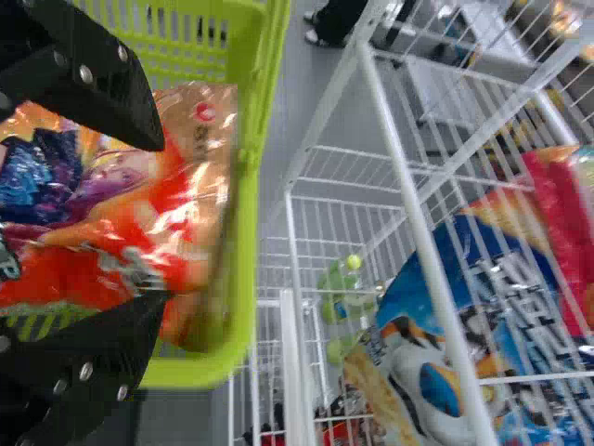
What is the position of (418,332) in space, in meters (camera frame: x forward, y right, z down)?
(0.388, 0.125, 0.119)

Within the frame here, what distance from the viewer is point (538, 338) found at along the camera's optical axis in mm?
315

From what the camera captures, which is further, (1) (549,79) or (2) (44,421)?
(1) (549,79)

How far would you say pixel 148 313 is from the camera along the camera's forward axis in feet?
0.493

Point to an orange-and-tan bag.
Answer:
(200, 203)

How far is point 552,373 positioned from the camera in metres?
0.307

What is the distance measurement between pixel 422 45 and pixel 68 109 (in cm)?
289.2

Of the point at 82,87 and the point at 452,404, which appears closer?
the point at 82,87

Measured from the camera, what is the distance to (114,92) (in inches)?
4.77

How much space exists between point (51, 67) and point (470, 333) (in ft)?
1.234

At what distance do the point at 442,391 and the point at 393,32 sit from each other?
2501mm

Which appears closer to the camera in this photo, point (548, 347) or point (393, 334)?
point (548, 347)

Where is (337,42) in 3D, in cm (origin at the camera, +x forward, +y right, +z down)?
(214.5, 21.3, -105.4)

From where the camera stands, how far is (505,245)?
337 millimetres

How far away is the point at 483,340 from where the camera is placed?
13.57 inches

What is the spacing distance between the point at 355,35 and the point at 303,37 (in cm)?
196.5

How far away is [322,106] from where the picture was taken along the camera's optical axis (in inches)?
18.65

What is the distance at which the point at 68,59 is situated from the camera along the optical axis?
97 millimetres
